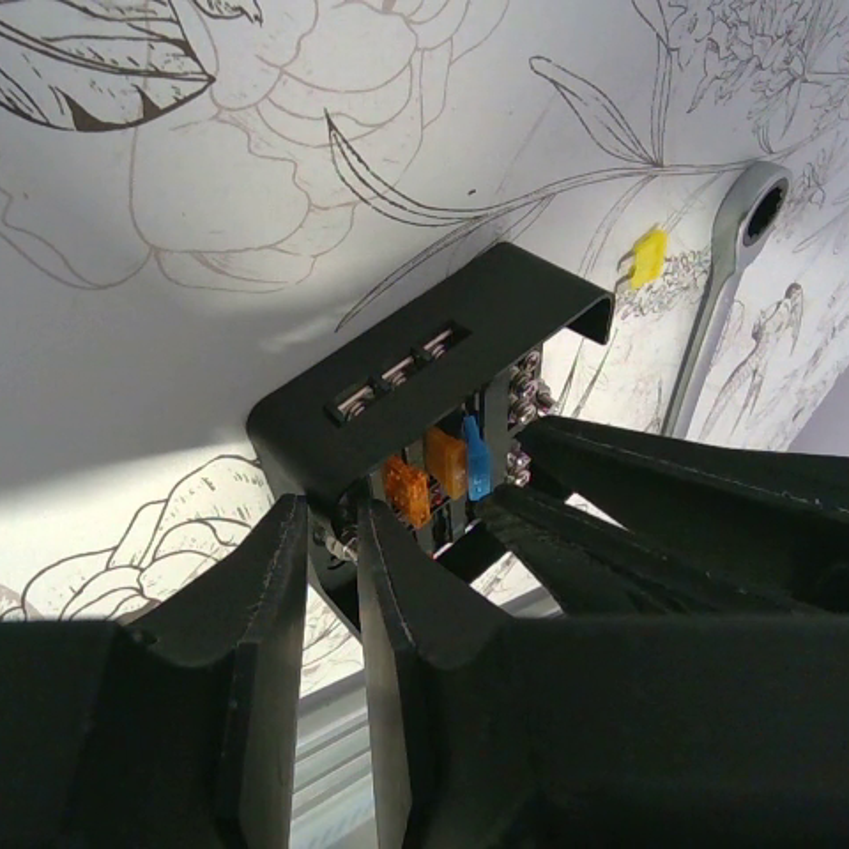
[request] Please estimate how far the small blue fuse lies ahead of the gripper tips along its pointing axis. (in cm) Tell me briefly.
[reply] That'd be 1.7cm.
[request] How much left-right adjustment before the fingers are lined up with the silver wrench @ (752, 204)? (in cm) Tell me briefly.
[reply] Estimate: 15.5cm to the right.
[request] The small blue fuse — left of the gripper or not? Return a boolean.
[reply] False
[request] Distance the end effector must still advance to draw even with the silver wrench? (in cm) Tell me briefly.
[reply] 13.7cm from the fingertips.
